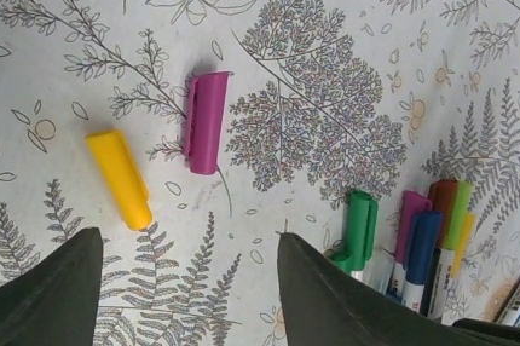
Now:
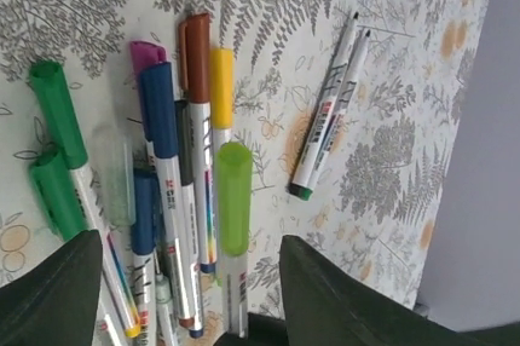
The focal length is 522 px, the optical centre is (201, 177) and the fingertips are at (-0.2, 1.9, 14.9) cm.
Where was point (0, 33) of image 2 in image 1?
[327, 166]
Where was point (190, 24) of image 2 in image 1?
[442, 186]
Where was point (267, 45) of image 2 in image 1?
[492, 215]
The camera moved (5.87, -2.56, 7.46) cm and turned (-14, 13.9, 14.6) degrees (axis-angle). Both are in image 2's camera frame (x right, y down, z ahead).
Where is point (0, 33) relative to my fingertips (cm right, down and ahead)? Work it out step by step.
Match in image 1: (327, 166)
Lens distortion: small
Without the rotation = (327, 166) rotated by (14, -13.9, -14.6) degrees = (178, 22)
Disparity in x = 178 - 0 = 178 px
Pixels from centre = 178 - 201 = -23 px
Depth = (focal length * move right - pixels from centre * move ahead) / disparity = (522 * 5.87 - (-23) * 7.46) / 178 = (3064.14 - (-171.58)) / 178 = 3235.72 / 178 = 18.2 cm
Right of the camera = (x - centre x) * depth / focal length = (0 - 201) * 18.2 / 522 = -7.0 cm
Down from the camera = (y - centre y) * depth / focal length = (33 - 177) * 18.2 / 522 = -5.0 cm
Offset = (right, down, depth) - fingertips = (-7.0, -5.0, 18.2) - (-0.2, 1.9, 14.9) = (-6.8, -6.9, 3.3) cm
If I closed now, would that point be between the fingertips? no
